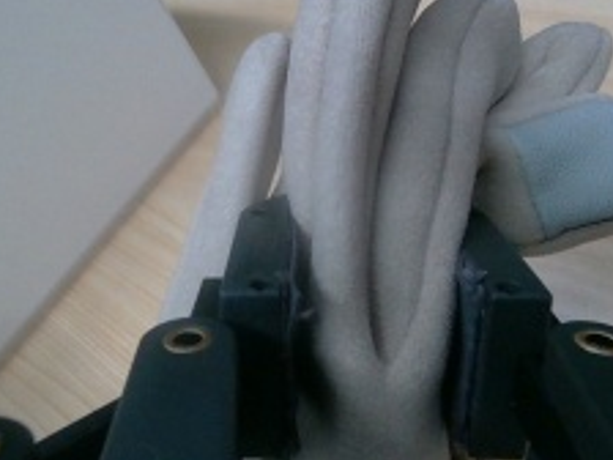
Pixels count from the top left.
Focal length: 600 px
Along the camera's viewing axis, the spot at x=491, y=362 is 7.6 cm out.
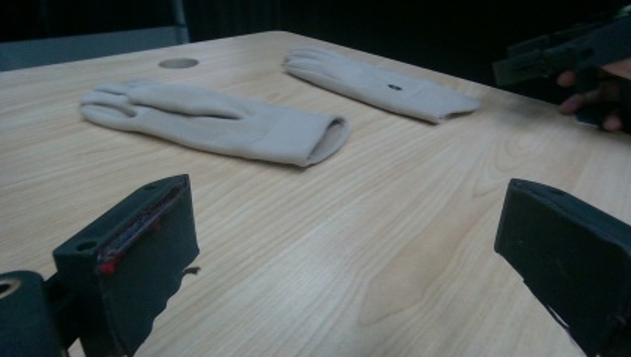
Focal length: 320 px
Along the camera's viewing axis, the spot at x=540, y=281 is 7.8 cm out.
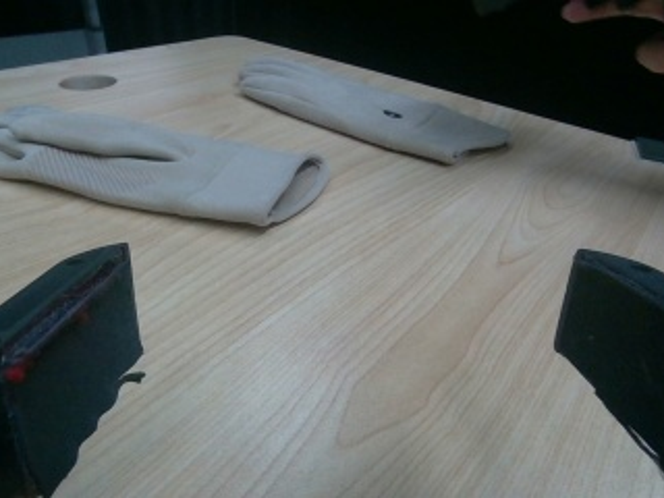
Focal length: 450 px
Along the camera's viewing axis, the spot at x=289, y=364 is 16.3 cm out.
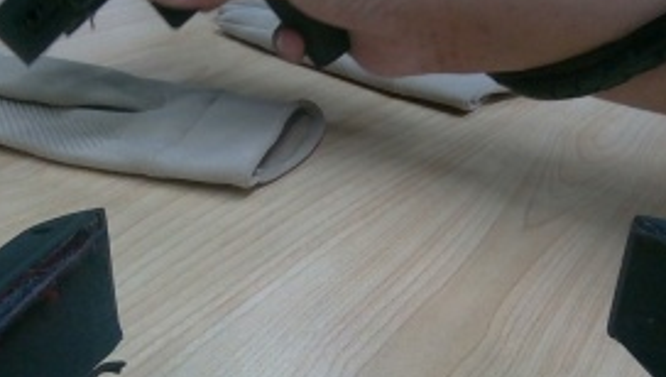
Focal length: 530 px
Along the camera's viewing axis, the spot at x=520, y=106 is 33.1 cm out.
